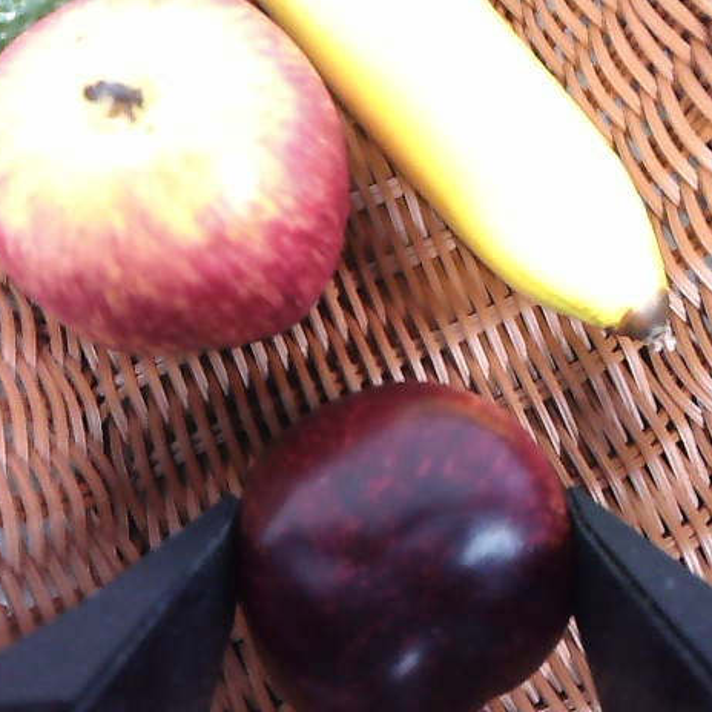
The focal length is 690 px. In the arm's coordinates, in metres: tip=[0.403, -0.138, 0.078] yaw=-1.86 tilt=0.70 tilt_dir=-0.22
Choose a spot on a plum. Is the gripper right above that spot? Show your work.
Plum: pixel (405, 543)
Where the gripper would land: (411, 512)
Gap right in the picture: about 0.001 m
Gap up in the picture: about -0.007 m
Picture right, in the arm's axes = (cos(yaw), sin(yaw)) = (cos(-1.86), sin(-1.86)) = (-0.285, -0.958)
Picture up, in the arm's axes = (-sin(yaw), cos(yaw)) = (0.958, -0.285)
Move = gap right * picture right + gap up * picture up = 0.001 * (-0.285, -0.958) + (-0.007) * (0.958, -0.285) = (-0.007, 0.001) m
New position = tip + move = (0.403, -0.138) + (-0.007, 0.001) = (0.396, -0.137) m
Length of the move = sqrt((-0.007)^2 + 0.001^2) = 0.007 m
Lined up (within 0.02 m)? 0.007 < 0.02, so yes
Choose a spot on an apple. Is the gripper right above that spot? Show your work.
Apple: pixel (155, 160)
Where the gripper would land: (411, 512)
Gap right in the picture: about -0.039 m
Gap up in the picture: about 0.054 m
Picture right, in the arm's axes = (cos(yaw), sin(yaw)) = (cos(-1.86), sin(-1.86)) = (-0.285, -0.958)
Picture up, in the arm's axes = (-sin(yaw), cos(yaw)) = (0.958, -0.285)
Move = gap right * picture right + gap up * picture up = -0.039 * (-0.285, -0.958) + 0.054 * (0.958, -0.285) = (0.063, 0.022) m
New position = tip + move = (0.403, -0.138) + (0.063, 0.022) = (0.466, -0.116) m
Length of the move = sqrt(0.063^2 + 0.022^2) = 0.067 m
Lined up (within 0.02 m)? 0.067 >= 0.02, so no
